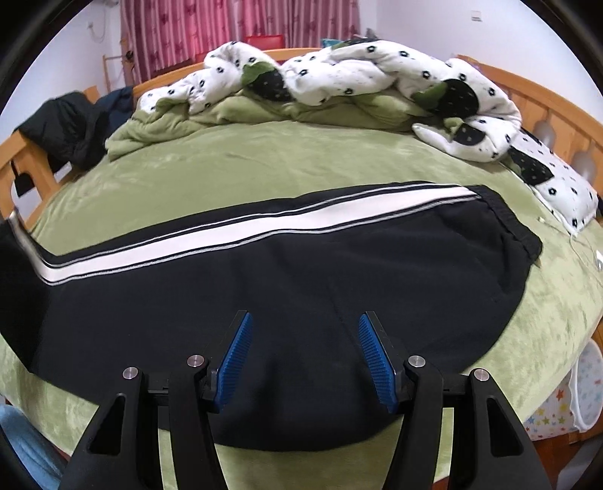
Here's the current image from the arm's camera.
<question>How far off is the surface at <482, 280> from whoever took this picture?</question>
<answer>Maybe 0.197 meters.</answer>
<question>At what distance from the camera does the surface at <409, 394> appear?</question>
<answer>Maybe 0.063 meters.</answer>
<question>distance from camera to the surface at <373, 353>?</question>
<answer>Close to 0.092 meters.</answer>
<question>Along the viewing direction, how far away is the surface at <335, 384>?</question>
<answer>Estimated at 0.156 meters.</answer>
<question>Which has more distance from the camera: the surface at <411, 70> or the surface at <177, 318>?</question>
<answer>It's the surface at <411, 70>.</answer>
